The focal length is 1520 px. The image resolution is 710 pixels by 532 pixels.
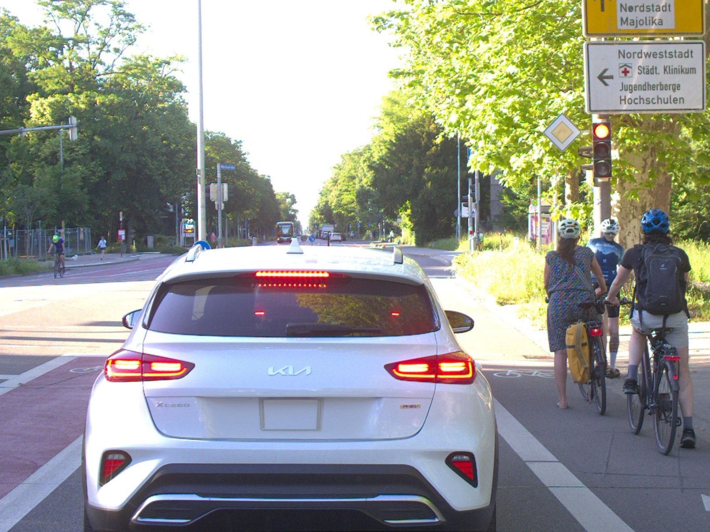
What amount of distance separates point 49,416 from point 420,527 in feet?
24.3

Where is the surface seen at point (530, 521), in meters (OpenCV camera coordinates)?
(0.97, 1.40, 8.40)

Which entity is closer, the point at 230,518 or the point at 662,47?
the point at 230,518

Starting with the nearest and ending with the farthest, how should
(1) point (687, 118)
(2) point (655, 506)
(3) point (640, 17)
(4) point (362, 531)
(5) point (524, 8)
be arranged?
(4) point (362, 531) < (2) point (655, 506) < (3) point (640, 17) < (1) point (687, 118) < (5) point (524, 8)

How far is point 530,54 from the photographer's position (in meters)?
23.5

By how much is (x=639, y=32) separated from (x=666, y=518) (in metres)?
14.6

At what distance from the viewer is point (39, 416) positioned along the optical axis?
42.8 feet

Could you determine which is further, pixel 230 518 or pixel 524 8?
pixel 524 8

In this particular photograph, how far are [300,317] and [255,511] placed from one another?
808mm

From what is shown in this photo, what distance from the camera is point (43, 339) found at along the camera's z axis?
21895 mm

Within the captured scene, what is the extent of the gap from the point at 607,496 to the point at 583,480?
537 millimetres

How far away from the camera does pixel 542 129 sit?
26445mm

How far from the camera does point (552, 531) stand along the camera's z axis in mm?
8065

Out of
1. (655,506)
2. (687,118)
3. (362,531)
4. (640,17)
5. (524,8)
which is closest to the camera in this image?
(362,531)

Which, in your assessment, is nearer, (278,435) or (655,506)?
(278,435)

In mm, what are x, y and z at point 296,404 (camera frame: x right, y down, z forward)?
(-234, 550, 6091)

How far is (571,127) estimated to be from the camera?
22318mm

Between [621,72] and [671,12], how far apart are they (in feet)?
3.83

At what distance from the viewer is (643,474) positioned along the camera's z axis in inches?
403

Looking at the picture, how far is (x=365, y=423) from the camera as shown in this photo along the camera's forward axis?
6050mm

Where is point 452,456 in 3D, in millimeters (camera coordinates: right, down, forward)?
(396, 768, 6164)

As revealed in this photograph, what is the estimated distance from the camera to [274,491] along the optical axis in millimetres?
6091

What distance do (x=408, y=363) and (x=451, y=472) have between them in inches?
18.7
